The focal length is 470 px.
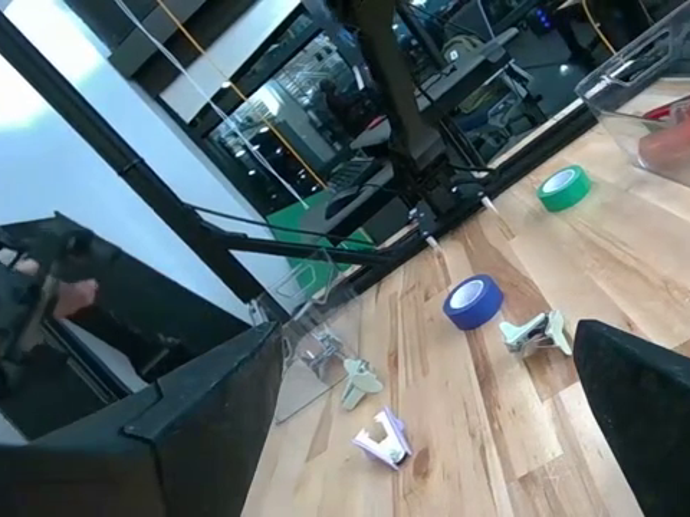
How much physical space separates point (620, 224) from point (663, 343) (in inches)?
6.83

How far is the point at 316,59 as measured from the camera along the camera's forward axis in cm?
348.3

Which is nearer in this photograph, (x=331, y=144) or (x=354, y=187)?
(x=354, y=187)

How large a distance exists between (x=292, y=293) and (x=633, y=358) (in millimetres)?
777

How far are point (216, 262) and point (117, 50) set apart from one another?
338.0 centimetres

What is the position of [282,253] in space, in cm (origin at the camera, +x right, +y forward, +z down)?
(-10.1, 79.3, -0.9)

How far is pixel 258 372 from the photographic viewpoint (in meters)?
0.093

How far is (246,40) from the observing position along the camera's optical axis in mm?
3474

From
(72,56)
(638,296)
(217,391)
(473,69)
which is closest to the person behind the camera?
(217,391)

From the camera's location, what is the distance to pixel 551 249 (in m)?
0.485

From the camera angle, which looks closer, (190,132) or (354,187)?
(354,187)

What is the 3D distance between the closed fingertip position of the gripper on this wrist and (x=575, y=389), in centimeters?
26.3

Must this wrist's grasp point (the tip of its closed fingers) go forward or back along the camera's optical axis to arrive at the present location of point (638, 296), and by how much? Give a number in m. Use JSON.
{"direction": "forward", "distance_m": 0.232}

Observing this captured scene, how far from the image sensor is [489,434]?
34.5cm

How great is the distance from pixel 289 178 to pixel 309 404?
3246mm

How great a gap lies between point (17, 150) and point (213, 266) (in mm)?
3005

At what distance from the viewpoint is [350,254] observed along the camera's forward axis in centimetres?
79.1

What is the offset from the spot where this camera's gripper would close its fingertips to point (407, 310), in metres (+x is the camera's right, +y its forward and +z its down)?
(0.063, 0.514, 0.051)

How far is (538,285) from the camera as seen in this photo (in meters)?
0.452

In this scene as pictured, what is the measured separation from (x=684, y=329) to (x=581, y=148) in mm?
425

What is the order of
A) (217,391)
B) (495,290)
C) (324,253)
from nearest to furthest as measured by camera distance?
1. (217,391)
2. (495,290)
3. (324,253)

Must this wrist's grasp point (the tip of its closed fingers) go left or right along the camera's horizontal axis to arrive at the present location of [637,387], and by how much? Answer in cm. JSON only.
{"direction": "right", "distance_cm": 3.1}

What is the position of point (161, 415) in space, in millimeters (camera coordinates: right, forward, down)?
(-25, 67, 22)

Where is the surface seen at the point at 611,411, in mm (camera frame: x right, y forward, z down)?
(53, 88, 31)

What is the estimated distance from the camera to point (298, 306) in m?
0.844

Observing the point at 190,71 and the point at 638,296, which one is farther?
the point at 190,71

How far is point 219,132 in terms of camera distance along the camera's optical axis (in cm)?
364.8
